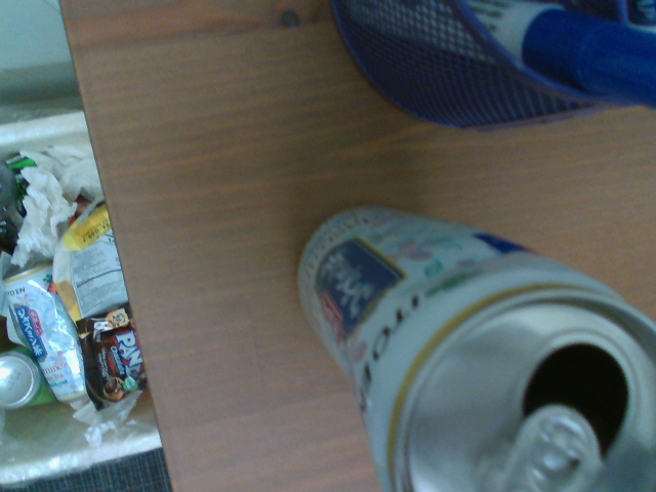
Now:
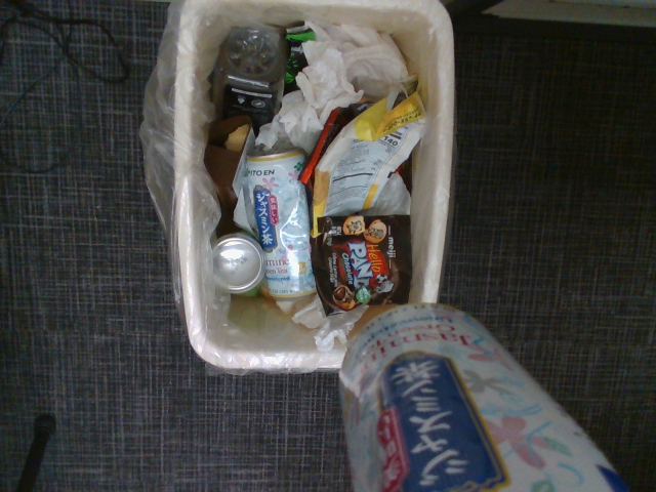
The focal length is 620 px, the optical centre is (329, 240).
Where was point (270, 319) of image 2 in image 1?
[53, 424]
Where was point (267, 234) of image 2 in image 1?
[36, 345]
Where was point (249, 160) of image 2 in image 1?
[4, 283]
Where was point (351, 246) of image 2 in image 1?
[118, 338]
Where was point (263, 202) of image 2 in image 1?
[26, 317]
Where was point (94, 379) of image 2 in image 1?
out of view
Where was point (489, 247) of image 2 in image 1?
hidden
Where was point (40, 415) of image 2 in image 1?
out of view
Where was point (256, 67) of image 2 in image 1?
out of view
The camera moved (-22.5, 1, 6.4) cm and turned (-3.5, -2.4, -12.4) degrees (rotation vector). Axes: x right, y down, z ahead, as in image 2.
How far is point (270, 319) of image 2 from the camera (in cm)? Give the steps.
Same point in image 1: (53, 424)
Lens distortion: small
With the camera's turn undone = (53, 424) rotated by (3.5, 2.4, 12.4) degrees = (59, 322)
Shift in x = 59 - 270 = -211 px
Pixels from centre = 59 - 329 = -270 px
Depth = (focal length · move right - pixels from centre · move ahead) / shift = (620 · (-22.5) - (-270) · 6.4) / (-211) = (-13950 - (-1728)) / (-211) = -12222 / (-211) = 57.9 cm
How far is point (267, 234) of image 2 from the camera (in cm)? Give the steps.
Same point in image 1: (36, 345)
Lens distortion: small
With the camera's turn undone = (36, 345) rotated by (3.5, 2.4, 12.4) degrees = (57, 244)
Shift in x = 57 - 267 = -210 px
Pixels from centre = 57 - 329 = -272 px
Depth = (focal length · move right - pixels from centre · move ahead) / shift = (620 · (-22.5) - (-272) · 6.4) / (-210) = (-13950 - (-1740.8)) / (-210) = -12209.2 / (-210) = 58.1 cm
